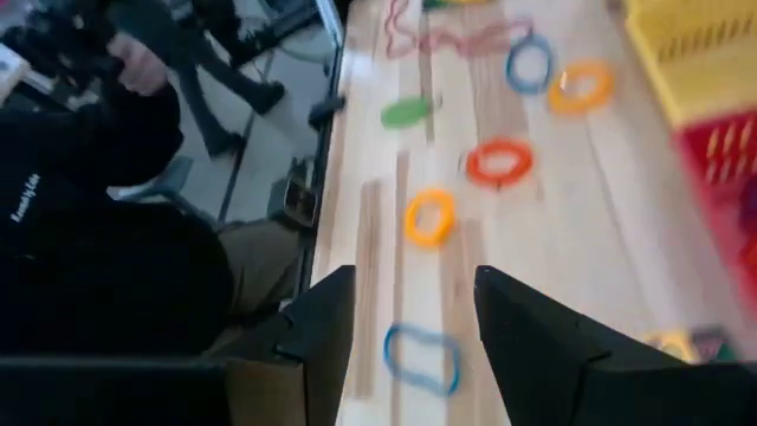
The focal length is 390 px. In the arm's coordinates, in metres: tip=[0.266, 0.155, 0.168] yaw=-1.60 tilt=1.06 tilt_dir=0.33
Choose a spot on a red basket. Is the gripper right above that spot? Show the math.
Red basket: at (716, 143)
Going straight down, the gripper lands at: (553, 386)
Offset right in the picture ≈ 0.122 m
Offset up in the picture ≈ 0.109 m
Picture right, in the arm's axes = (cos(yaw), sin(yaw)) = (cos(-1.60), sin(-1.60)) = (-0.029, -1.000)
Picture up, in the arm's axes = (-sin(yaw), cos(yaw)) = (1.000, -0.029)
Move = offset right × picture right + offset up × picture up = 0.122 × (-0.029, -1.000) + 0.109 × (1.000, -0.029) = (0.105, -0.125) m
Goal = tip + move = (0.266, 0.155) + (0.105, -0.125) = (0.371, 0.030) m
Length of the move = √(0.105² + (-0.125)²) = 0.163 m
Lined up (within 0.02 m)? 0.163 ≥ 0.02, so no
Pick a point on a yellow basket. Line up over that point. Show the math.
Yellow basket: at (692, 34)
Going straight down, the gripper lands at: (553, 386)
Offset right in the picture ≈ 0.151 m
Offset up in the picture ≈ 0.215 m
Picture right, in the arm's axes = (cos(yaw), sin(yaw)) = (cos(-1.60), sin(-1.60)) = (-0.029, -1.000)
Picture up, in the arm's axes = (-sin(yaw), cos(yaw)) = (1.000, -0.029)
Move = offset right × picture right + offset up × picture up = 0.151 × (-0.029, -1.000) + 0.215 × (1.000, -0.029) = (0.211, -0.157) m
Goal = tip + move = (0.266, 0.155) + (0.211, -0.157) = (0.477, -0.002) m
Length of the move = √(0.211² + (-0.157)²) = 0.263 m
Lined up already (within 0.02 m)? 0.263 ≥ 0.02, so no
